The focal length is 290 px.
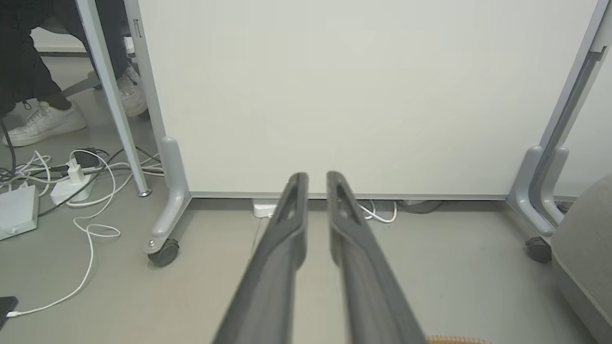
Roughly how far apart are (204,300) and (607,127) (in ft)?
3.558

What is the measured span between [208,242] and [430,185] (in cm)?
62.0

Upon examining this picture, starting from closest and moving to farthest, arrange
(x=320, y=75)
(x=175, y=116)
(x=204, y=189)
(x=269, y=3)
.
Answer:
(x=269, y=3), (x=320, y=75), (x=175, y=116), (x=204, y=189)

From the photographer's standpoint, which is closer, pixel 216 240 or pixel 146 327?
pixel 146 327

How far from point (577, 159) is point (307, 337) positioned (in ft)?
2.797

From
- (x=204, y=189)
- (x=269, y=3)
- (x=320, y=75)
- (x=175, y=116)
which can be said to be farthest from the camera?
(x=204, y=189)

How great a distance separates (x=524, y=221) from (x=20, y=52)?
6.448ft

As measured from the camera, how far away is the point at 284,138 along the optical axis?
0.735 meters

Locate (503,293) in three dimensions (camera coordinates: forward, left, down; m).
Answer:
(0.633, -0.448, 0.278)

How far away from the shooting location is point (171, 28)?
0.606 meters

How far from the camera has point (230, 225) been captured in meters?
0.831

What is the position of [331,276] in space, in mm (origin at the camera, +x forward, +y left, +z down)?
(678, -59, 240)

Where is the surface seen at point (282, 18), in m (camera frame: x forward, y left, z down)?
(0.586, 0.048, -0.317)

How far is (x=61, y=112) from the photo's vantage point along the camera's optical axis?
133.0cm

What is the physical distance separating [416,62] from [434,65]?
4.2 cm

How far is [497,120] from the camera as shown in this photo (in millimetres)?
691

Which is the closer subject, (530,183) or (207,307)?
(207,307)

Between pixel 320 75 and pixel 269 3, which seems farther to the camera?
pixel 320 75

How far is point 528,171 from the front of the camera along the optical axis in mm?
764

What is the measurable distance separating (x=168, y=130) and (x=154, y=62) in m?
0.164

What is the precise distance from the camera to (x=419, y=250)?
74.6 cm

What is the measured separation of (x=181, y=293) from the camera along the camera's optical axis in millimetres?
653

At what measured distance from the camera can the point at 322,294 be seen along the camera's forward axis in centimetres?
64.4
